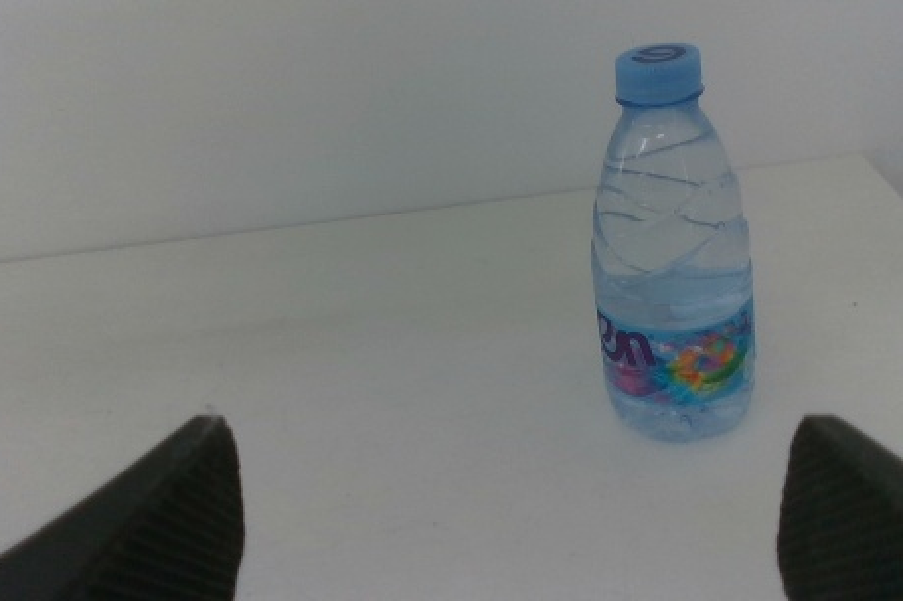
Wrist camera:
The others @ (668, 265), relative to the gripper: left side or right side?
Right.

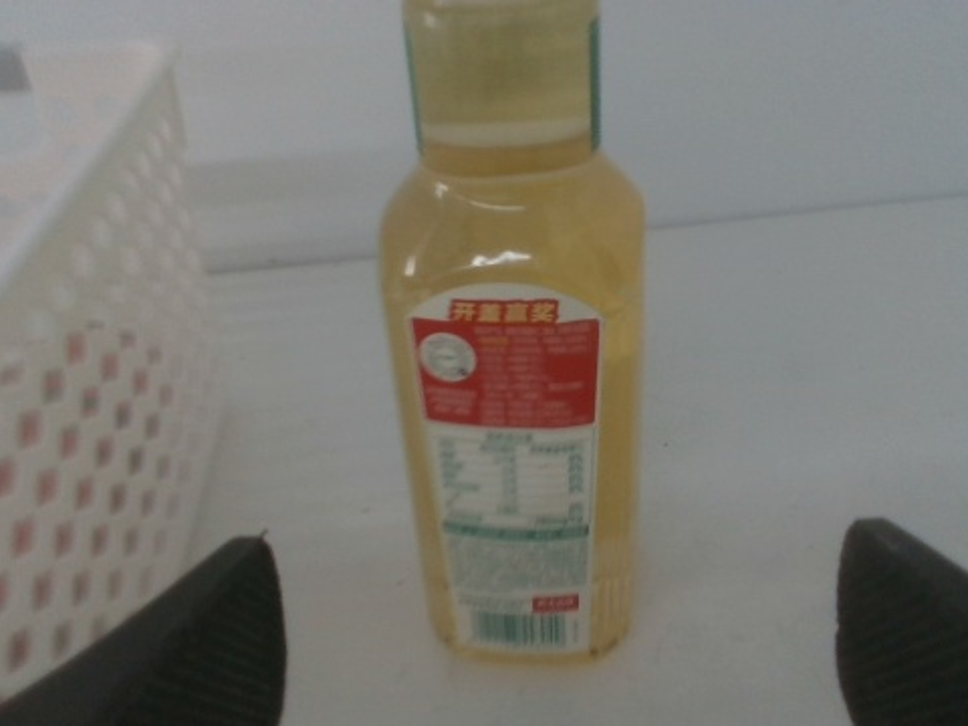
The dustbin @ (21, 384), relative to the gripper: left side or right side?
Left.

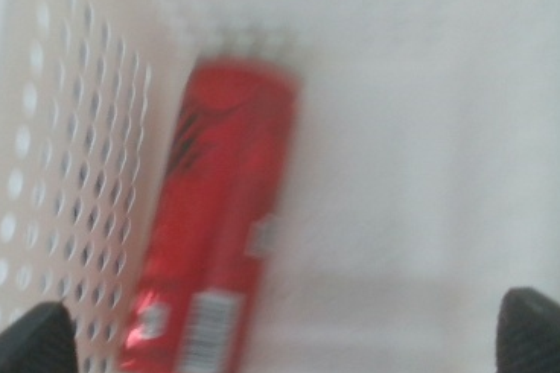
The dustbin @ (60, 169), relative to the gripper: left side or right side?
Left.

